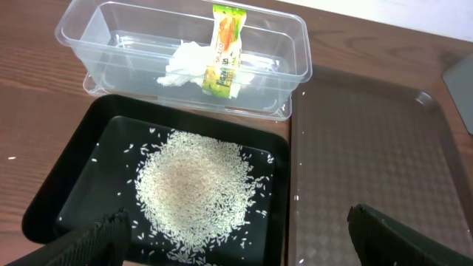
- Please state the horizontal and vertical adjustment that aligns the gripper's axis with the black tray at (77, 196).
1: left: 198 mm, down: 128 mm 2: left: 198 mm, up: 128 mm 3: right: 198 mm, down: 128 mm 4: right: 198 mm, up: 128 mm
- 1: left: 198 mm, down: 128 mm
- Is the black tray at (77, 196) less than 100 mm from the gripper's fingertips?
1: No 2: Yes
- 1: No
